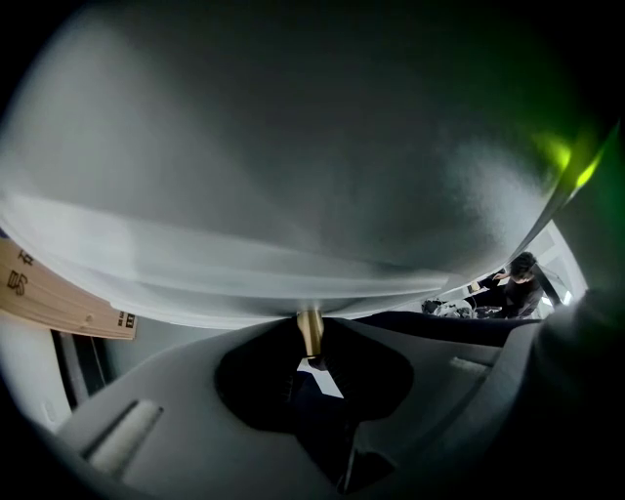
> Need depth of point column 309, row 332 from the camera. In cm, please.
9.3 centimeters or so.
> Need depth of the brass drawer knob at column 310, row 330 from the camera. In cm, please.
9.4 centimeters or so.
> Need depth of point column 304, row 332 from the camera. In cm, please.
9.3 centimeters or so.
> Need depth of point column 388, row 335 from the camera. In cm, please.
6.5 centimeters or so.
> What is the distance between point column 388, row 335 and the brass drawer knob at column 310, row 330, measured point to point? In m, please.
approx 0.051 meters
